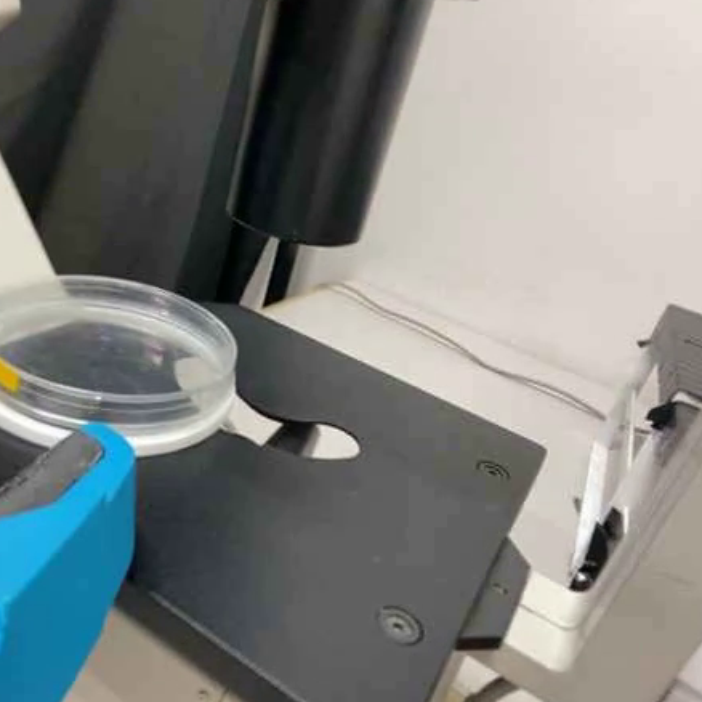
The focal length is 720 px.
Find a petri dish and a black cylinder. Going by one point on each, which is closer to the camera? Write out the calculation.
Petri dish: pixel (68, 353), depth ~ 25.7 cm
Black cylinder: pixel (345, 44), depth ~ 19.7 cm
Depths: 19.7 < 25.7
Answer: black cylinder
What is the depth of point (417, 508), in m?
0.245
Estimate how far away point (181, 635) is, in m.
0.183
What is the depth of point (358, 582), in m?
0.207
